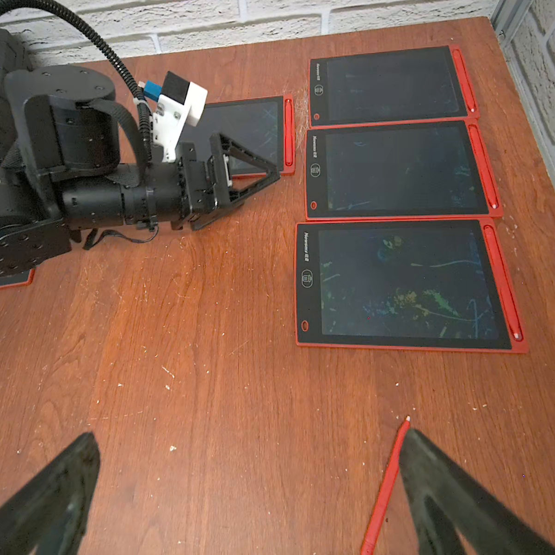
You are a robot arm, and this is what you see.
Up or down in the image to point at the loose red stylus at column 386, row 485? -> Down.
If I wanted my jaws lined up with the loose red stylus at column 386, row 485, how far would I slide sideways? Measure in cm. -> 11.8 centimeters right.
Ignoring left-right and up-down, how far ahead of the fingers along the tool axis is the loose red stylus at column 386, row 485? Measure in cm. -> 10.7 centimeters.
